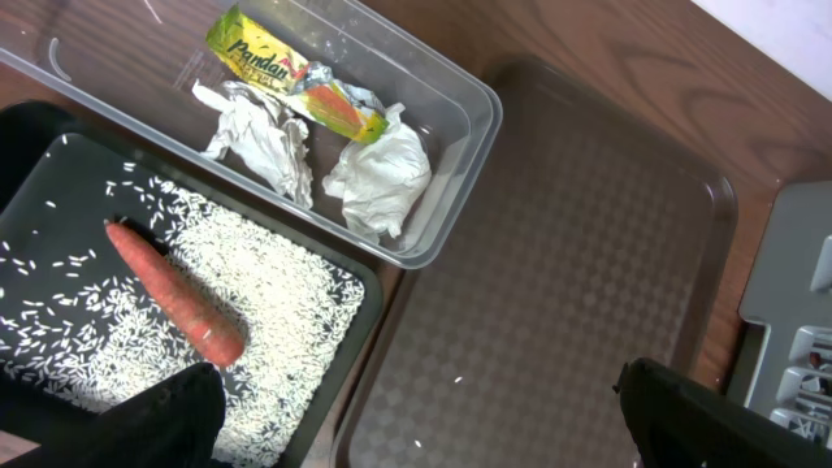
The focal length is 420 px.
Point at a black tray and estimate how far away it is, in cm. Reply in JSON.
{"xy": [35, 125], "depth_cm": 27.5}
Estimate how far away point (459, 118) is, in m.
0.309
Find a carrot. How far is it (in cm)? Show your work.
Location: (206, 326)
Edge pixels: (106, 228), (236, 359)
Apparent span = √((236 − 106)² + (359 − 228)²) = 185 px
True span ≈ 12.8 cm
Distance = focal length × true span / apparent span = 420 × 12.8 / 185 = 29.1 cm
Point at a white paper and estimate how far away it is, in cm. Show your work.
Location: (261, 130)
Edge pixels: (244, 161), (276, 98)
Apparent span = √((276 − 244)² + (161 − 98)²) = 71 px
True span ≈ 5.3 cm
Distance = focal length × true span / apparent span = 420 × 5.3 / 71 = 31.4 cm
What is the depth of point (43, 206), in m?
0.291
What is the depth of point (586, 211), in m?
0.404
